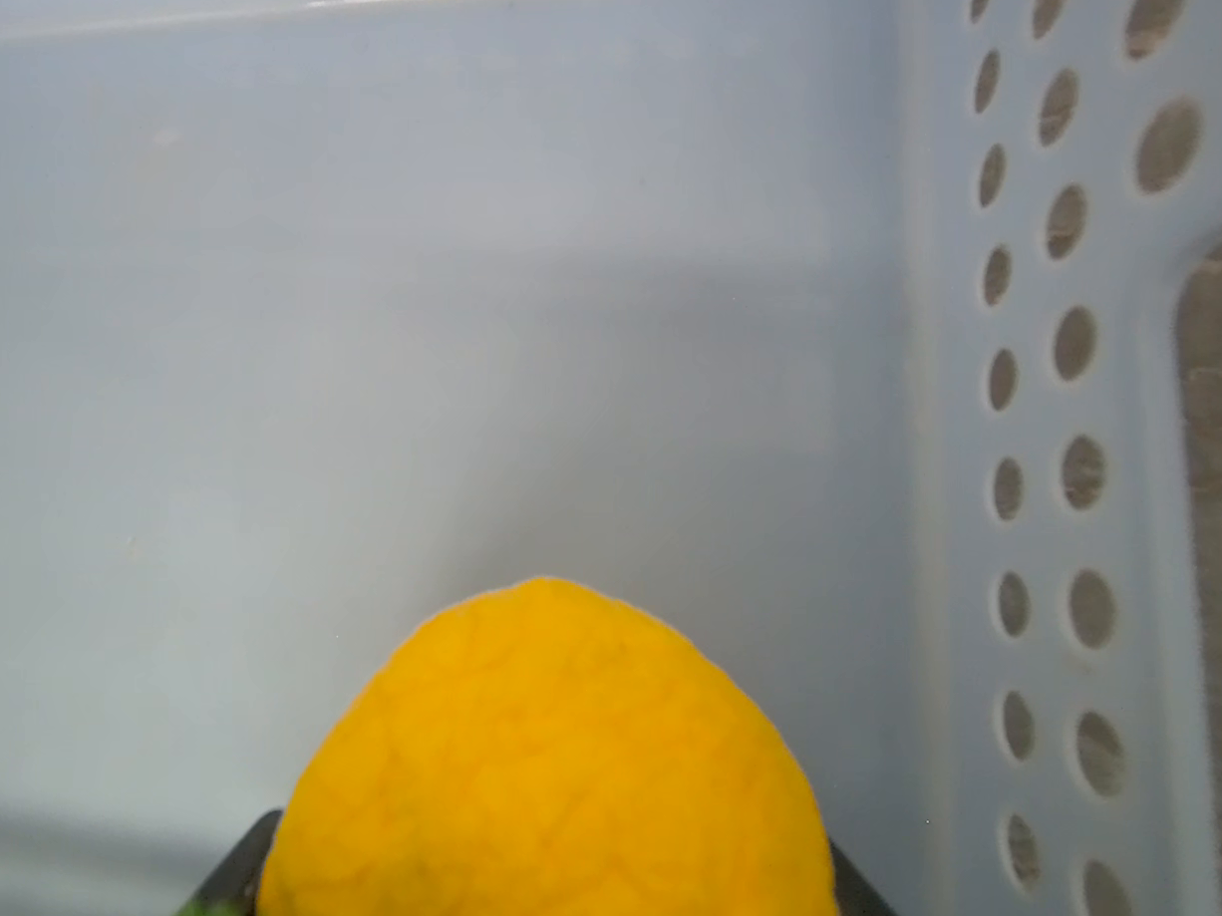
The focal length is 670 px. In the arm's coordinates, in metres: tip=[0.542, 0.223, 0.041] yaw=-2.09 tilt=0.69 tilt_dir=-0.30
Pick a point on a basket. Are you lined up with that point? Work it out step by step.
Basket: pixel (228, 259)
Where the gripper would land, going straight down: (535, 839)
Offset right in the picture ~ -0.071 m
Offset up in the picture ~ 0.098 m
Picture right, in the arm's axes = (cos(yaw), sin(yaw)) = (cos(-2.09), sin(-2.09)) = (-0.496, -0.868)
Picture up, in the arm's axes = (-sin(yaw), cos(yaw)) = (0.868, -0.496)
Move = offset right * picture right + offset up * picture up = -0.071 * (-0.496, -0.868) + 0.098 * (0.868, -0.496) = (0.120, 0.013) m
Target = tip + move = (0.542, 0.223) + (0.120, 0.013) = (0.662, 0.236) m
Distance to move = sqrt(0.120**2 + 0.013**2) = 0.121 m
Lined up (within 0.02 m)? 0.121 >= 0.02, so no
